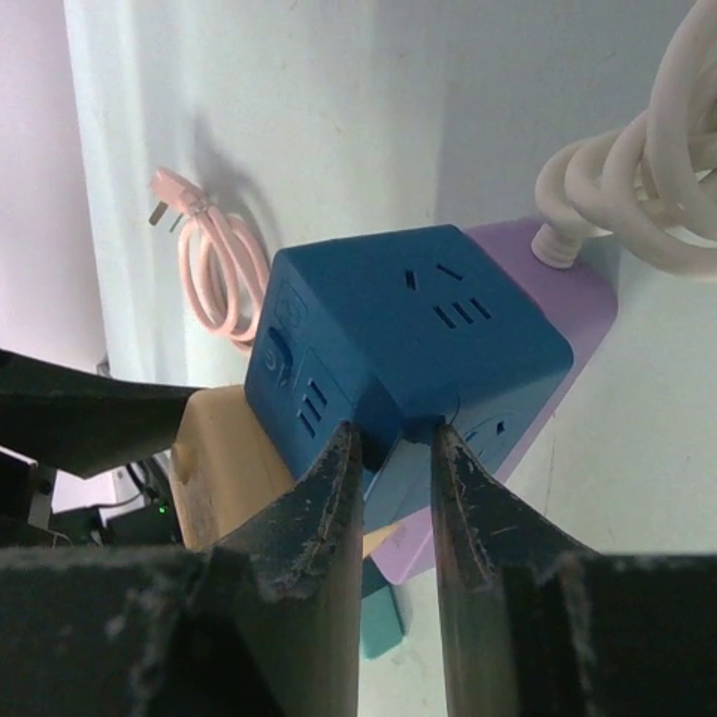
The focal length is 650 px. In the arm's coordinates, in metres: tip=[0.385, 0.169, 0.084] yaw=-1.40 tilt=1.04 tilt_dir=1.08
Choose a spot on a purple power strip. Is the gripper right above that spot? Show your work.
Purple power strip: at (572, 295)
Going straight down, the gripper lands at: (619, 365)
Gap right in the picture ≈ -0.005 m
Gap up in the picture ≈ 0.023 m
Picture right, in the arm's axes = (cos(yaw), sin(yaw)) = (cos(-1.40), sin(-1.40)) = (0.170, -0.985)
Picture up, in the arm's axes = (-sin(yaw), cos(yaw)) = (0.985, 0.170)
Move = gap right × picture right + gap up × picture up = -0.005 × (0.170, -0.985) + 0.023 × (0.985, 0.170) = (0.022, 0.009) m
Target = tip + move = (0.385, 0.169) + (0.022, 0.009) = (0.407, 0.178) m
Length of the move = √(0.022² + 0.009²) = 0.024 m
Lined up (within 0.02 m)? 0.024 ≥ 0.02, so no
